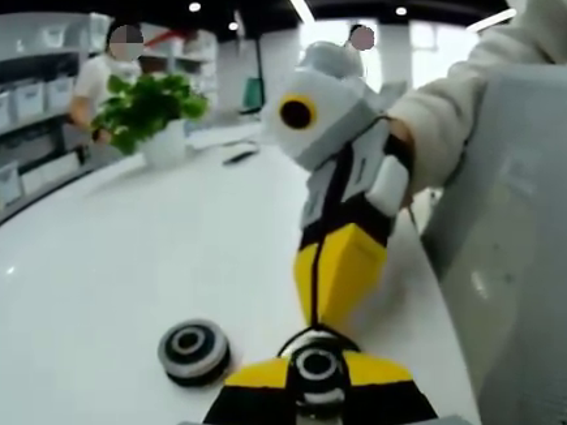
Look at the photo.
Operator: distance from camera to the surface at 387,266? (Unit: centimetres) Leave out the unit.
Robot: 21.0
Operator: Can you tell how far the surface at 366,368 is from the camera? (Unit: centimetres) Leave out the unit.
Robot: 8.8
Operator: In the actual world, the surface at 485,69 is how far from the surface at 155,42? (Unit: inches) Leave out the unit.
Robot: 168.0
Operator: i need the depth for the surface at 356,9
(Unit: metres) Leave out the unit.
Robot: 4.036
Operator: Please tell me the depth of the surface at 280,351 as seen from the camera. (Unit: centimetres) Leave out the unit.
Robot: 14.1
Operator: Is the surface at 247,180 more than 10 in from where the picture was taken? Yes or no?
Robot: Yes
